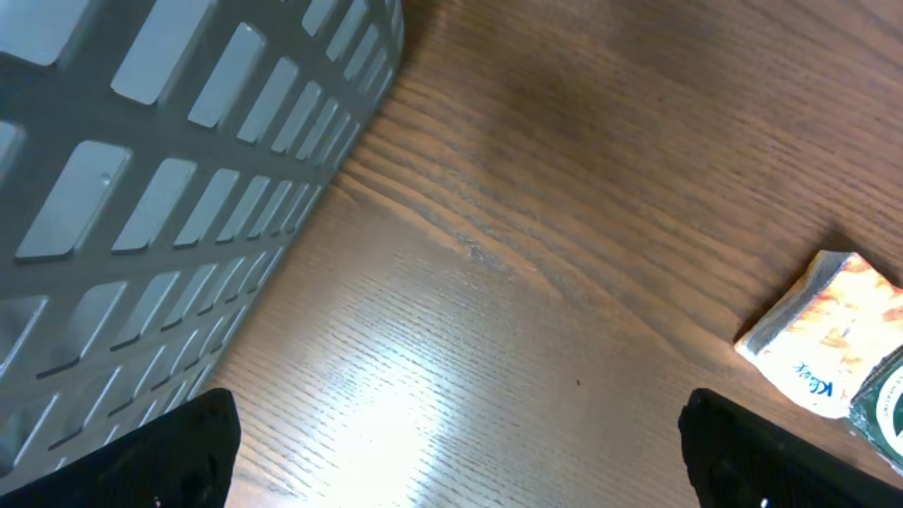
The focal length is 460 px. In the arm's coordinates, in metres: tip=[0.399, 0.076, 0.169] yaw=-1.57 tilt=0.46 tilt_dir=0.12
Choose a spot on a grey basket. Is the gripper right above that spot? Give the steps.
Grey basket: pixel (189, 105)
Spot straight below the gripper: (470, 311)
Offset right in the picture ≈ -0.068 m
Offset up in the picture ≈ 0.072 m
Picture right, in the arm's axes = (cos(yaw), sin(yaw)) = (cos(-1.57), sin(-1.57)) = (0.001, -1.000)
Picture up, in the arm's axes = (-sin(yaw), cos(yaw)) = (1.000, 0.001)
Move = offset right × picture right + offset up × picture up = -0.068 × (0.001, -1.000) + 0.072 × (1.000, 0.001) = (0.072, 0.068) m
Target = tip + move = (0.399, 0.076) + (0.072, 0.068) = (0.471, 0.144) m
Length of the move = √(0.072² + 0.068²) = 0.099 m
Lined up (within 0.02 m)? 0.099 ≥ 0.02, so no
